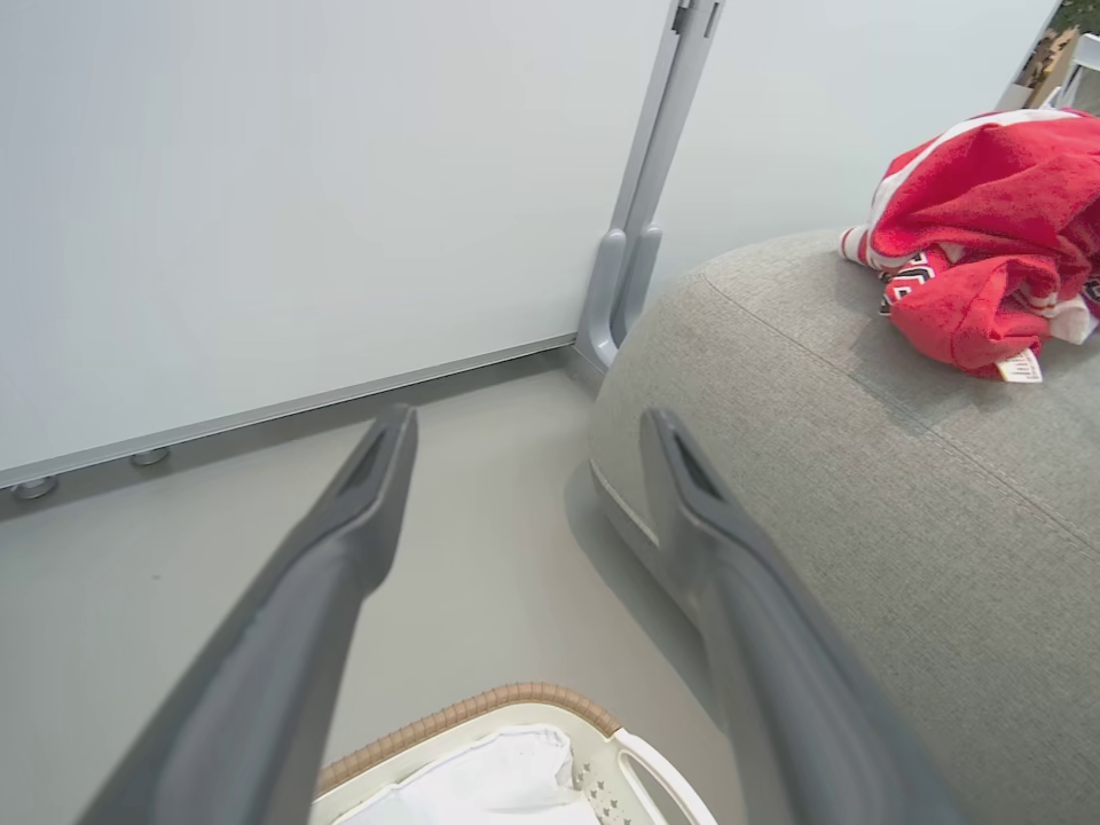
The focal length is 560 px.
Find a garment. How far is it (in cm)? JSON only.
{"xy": [1019, 238], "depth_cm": 30.6}
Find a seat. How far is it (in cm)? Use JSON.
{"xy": [1003, 523], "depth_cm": 29.2}
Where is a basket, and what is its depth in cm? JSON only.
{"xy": [529, 702], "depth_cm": 33.8}
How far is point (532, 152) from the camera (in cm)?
58.4
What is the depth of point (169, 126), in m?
0.39
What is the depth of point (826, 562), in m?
0.35
